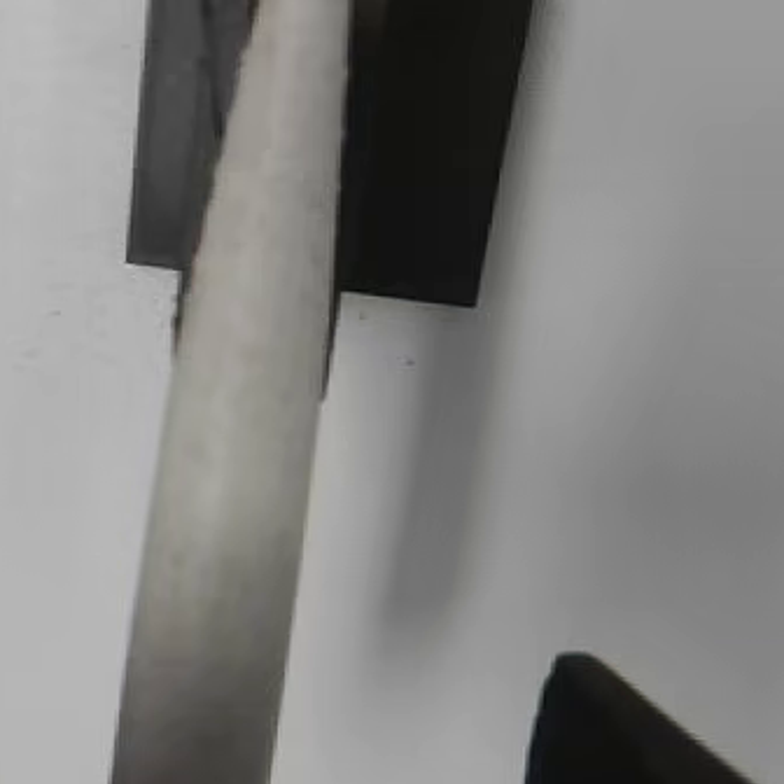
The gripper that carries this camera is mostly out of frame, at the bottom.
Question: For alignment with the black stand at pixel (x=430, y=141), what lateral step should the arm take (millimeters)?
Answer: It's 39 millimeters right.

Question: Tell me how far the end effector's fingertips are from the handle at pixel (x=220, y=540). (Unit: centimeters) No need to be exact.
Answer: About 2 centimeters from the handle at pixel (x=220, y=540).

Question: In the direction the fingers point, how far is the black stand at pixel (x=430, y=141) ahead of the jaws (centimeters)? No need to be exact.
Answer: Estimated 15 centimeters.

